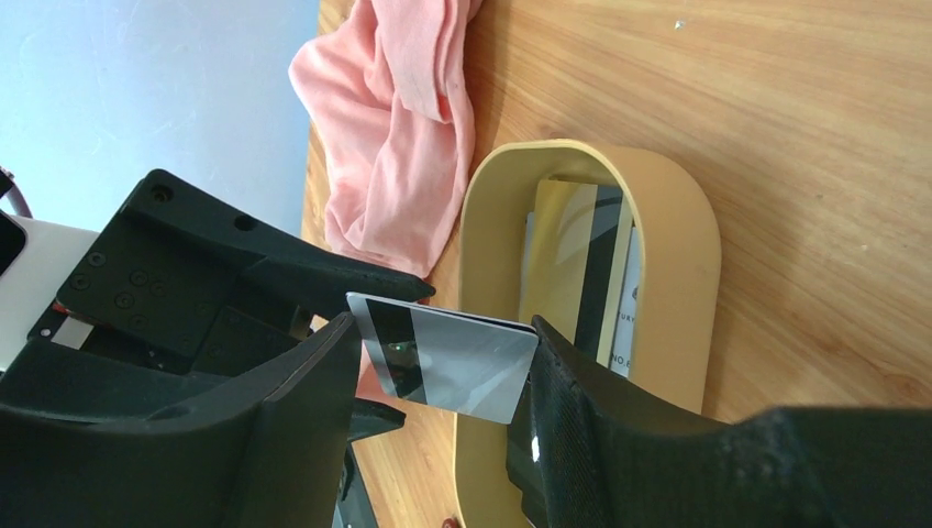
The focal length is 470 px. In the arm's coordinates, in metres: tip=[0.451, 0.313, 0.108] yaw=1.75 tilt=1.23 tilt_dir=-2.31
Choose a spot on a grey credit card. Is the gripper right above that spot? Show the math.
Grey credit card: pixel (451, 356)
Going straight down, the gripper lands at: (442, 323)
Gap right in the picture ≈ 0.001 m
Gap up in the picture ≈ -0.010 m
Picture right, in the arm's axes = (cos(yaw), sin(yaw)) = (cos(1.75), sin(1.75)) = (-0.178, 0.984)
Picture up, in the arm's axes = (-sin(yaw), cos(yaw)) = (-0.984, -0.178)
Move = gap right × picture right + gap up × picture up = 0.001 × (-0.178, 0.984) + (-0.010) × (-0.984, -0.178) = (0.010, 0.003) m
Target = tip + move = (0.451, 0.313) + (0.010, 0.003) = (0.461, 0.316) m
Length of the move = √(0.010² + 0.003²) = 0.010 m
Lined up (within 0.02 m)? 0.010 < 0.02, so yes
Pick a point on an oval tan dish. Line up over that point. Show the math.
Oval tan dish: pixel (674, 219)
Going straight down, the gripper lands at: (442, 323)
Gap right in the picture ≈ 0.046 m
Gap up in the picture ≈ 0.032 m
Picture right, in the arm's axes = (cos(yaw), sin(yaw)) = (cos(1.75), sin(1.75)) = (-0.178, 0.984)
Picture up, in the arm's axes = (-sin(yaw), cos(yaw)) = (-0.984, -0.178)
Move = gap right × picture right + gap up × picture up = 0.046 × (-0.178, 0.984) + 0.032 × (-0.984, -0.178) = (-0.040, 0.040) m
Target = tip + move = (0.451, 0.313) + (-0.040, 0.040) = (0.411, 0.353) m
Length of the move = √((-0.040)² + 0.040²) = 0.057 m
Lined up before the move (within 0.02 m)? 0.057 ≥ 0.02, so no
